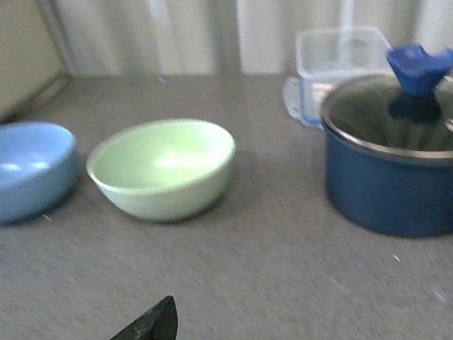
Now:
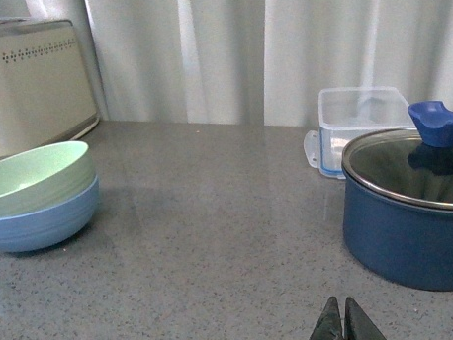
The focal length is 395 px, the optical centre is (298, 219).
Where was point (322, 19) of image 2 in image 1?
out of view
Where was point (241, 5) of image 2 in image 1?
out of view
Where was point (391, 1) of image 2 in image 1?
out of view
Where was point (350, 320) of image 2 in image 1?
on the gripper
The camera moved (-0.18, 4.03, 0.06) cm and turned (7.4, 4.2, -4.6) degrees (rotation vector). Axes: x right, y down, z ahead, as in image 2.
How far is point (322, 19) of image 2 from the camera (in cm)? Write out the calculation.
In image 1: out of view, so can't triangulate
Depth ≈ 64.1 cm
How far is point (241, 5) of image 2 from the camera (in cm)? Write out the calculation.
In image 1: out of view, so can't triangulate
Depth ≈ 64.3 cm
